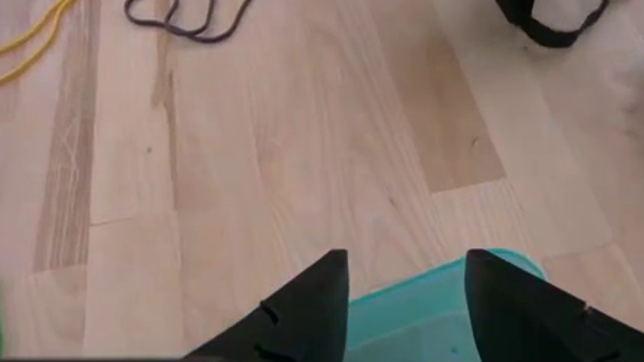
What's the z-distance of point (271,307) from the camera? roughly 75 millimetres
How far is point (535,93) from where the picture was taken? roughly 287 millimetres
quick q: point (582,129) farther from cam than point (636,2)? no
